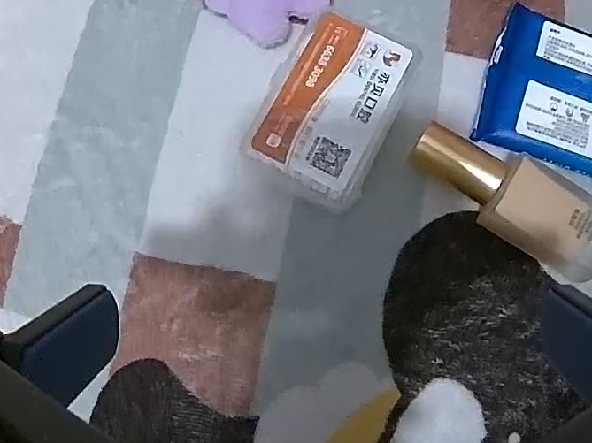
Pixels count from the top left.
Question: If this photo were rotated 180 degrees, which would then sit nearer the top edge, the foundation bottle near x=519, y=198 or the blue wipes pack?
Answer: the foundation bottle

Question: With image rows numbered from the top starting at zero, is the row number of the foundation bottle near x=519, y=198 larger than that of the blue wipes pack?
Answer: yes

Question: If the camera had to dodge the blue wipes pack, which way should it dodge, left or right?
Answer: left

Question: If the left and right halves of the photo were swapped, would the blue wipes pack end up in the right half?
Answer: no

